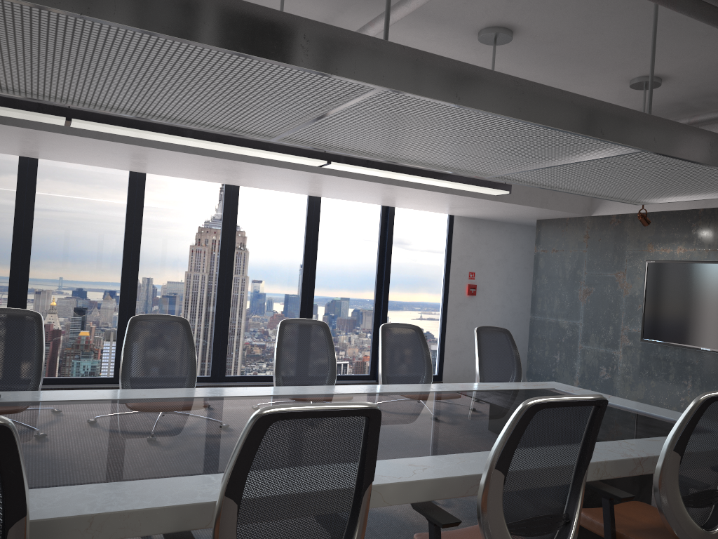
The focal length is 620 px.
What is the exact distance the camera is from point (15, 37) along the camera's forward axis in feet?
7.64

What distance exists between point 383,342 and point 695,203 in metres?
4.28

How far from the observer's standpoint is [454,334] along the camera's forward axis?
949cm

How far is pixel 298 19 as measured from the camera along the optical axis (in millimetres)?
2367

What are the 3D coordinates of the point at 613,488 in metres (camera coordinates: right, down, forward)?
(1.16, 0.99, 2.82)

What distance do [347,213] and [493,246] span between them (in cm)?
258

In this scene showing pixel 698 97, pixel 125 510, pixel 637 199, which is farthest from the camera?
pixel 698 97

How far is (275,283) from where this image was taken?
824cm

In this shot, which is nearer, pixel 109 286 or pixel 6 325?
pixel 6 325

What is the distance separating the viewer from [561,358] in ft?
27.8

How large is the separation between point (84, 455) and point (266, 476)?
3.32 feet

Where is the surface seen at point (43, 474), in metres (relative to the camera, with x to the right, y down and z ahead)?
(-1.10, 0.71, 2.17)

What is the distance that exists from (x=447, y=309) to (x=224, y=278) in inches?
136

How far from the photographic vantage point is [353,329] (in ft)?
28.9

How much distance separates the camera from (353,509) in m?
1.92

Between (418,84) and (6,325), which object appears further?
(6,325)

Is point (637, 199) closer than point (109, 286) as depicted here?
Yes

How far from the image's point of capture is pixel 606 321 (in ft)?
25.8

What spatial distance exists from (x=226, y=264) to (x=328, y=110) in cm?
521

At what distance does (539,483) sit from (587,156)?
2068 millimetres

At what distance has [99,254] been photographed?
7.24 metres

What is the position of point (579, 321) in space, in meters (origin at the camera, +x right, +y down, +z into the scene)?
(2.92, 0.69, 8.24)

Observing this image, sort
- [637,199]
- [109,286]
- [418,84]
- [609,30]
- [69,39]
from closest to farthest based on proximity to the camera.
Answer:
1. [69,39]
2. [418,84]
3. [609,30]
4. [637,199]
5. [109,286]
